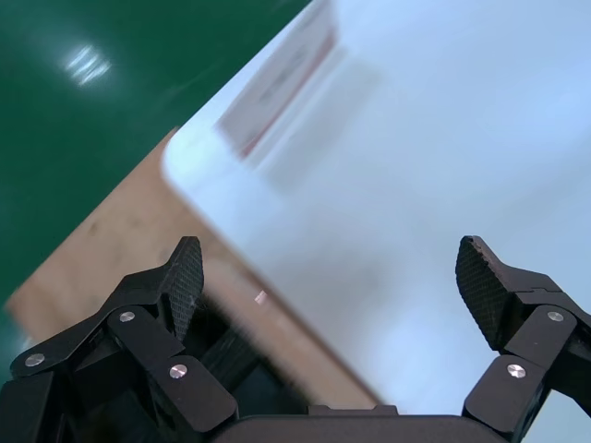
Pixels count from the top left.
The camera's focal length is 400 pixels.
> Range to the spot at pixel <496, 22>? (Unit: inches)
19.5
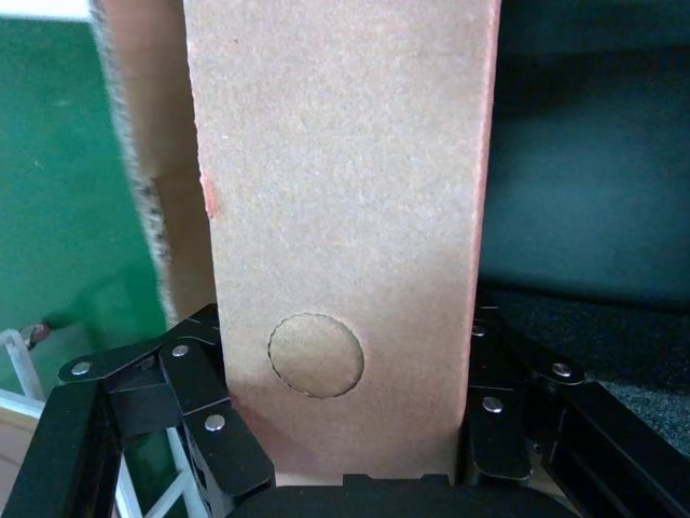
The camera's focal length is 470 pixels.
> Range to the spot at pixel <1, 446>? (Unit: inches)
35.0
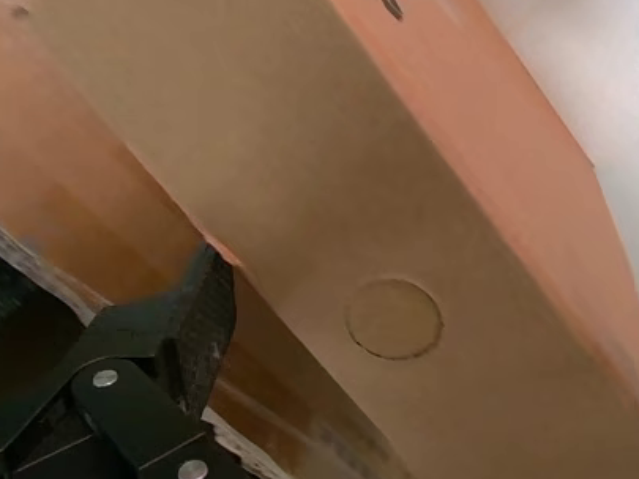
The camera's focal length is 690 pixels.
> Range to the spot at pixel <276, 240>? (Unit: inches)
5.8
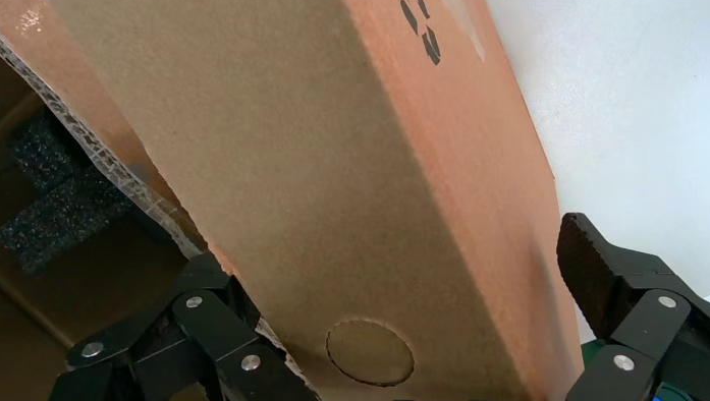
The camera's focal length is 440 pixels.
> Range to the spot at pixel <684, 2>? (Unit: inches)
10.5
